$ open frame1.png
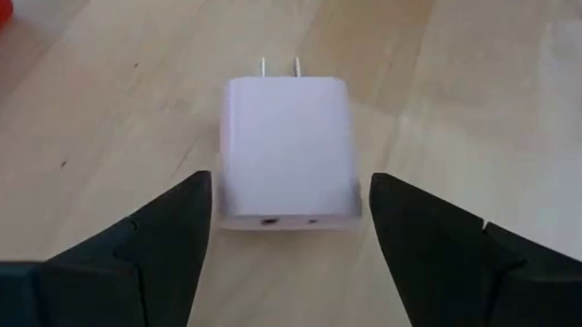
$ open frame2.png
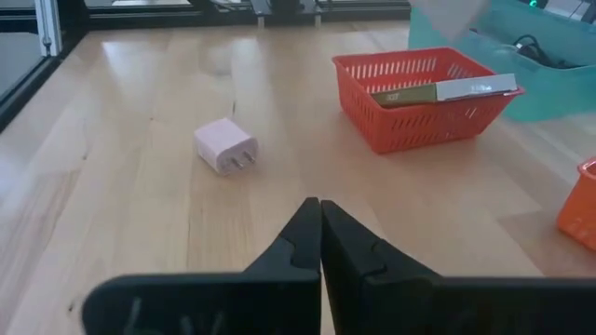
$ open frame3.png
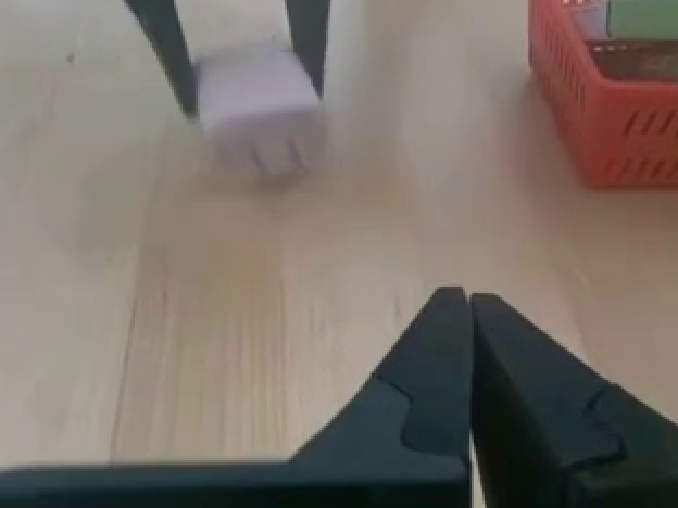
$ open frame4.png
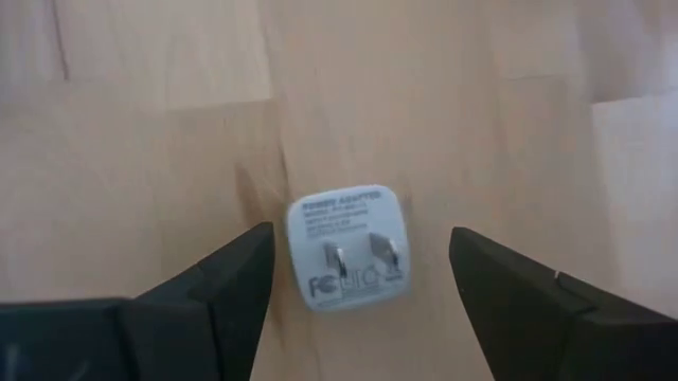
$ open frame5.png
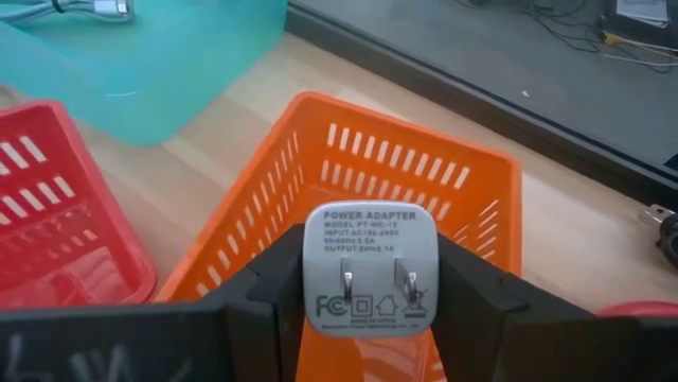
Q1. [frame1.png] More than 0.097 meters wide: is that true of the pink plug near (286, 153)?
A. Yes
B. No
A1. B. No

